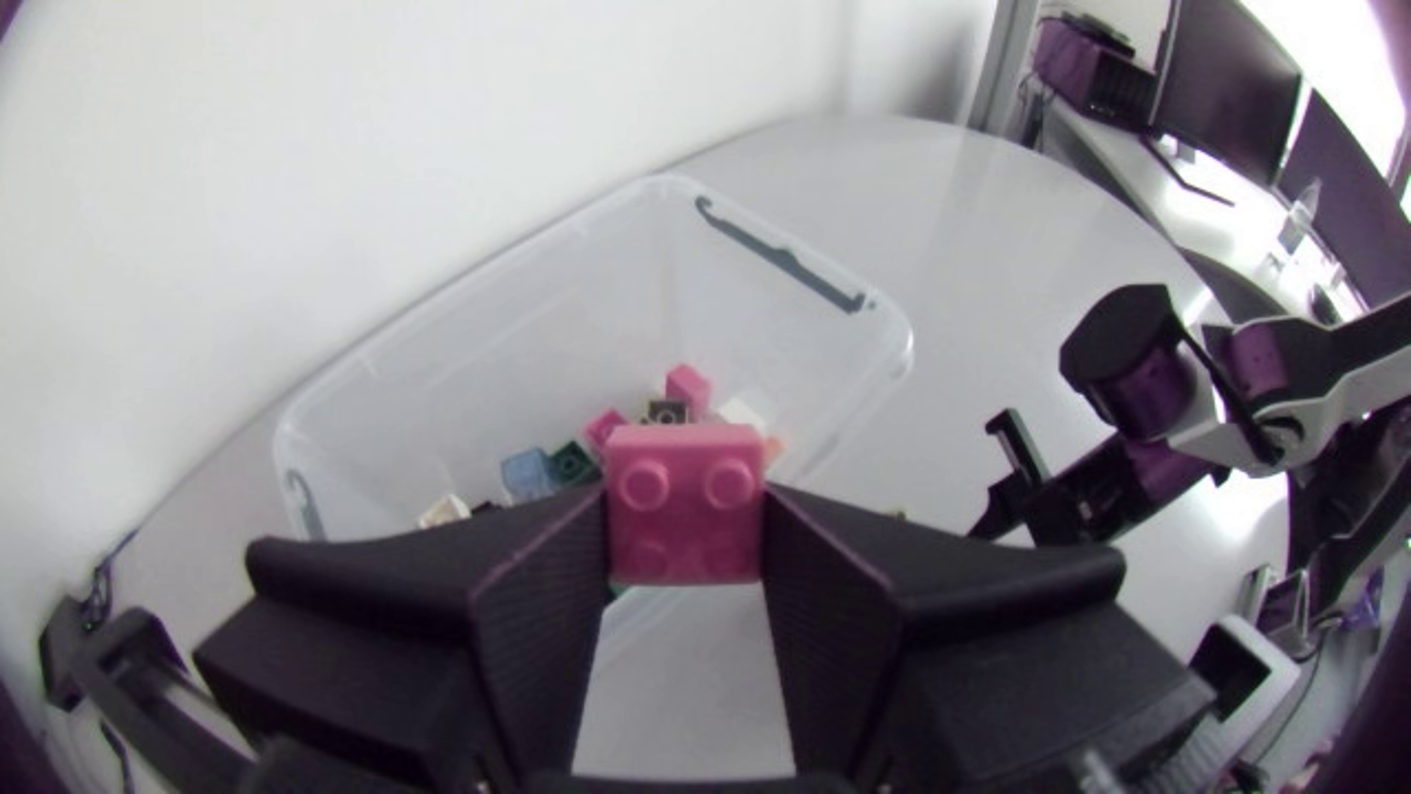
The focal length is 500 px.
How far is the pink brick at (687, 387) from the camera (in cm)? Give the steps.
Physical size: about 4.0 cm
Edge pixels: (669, 371), (708, 407)
Size in the image = sqrt((708 - 669)^2 + (407 - 371)^2) = 53 px
Distance from the camera = focal length * physical size / size in the image = 500 * 4.0 / 53 = 37.7 cm
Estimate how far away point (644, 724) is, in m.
0.256
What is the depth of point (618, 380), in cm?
36.8
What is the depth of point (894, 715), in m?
0.036
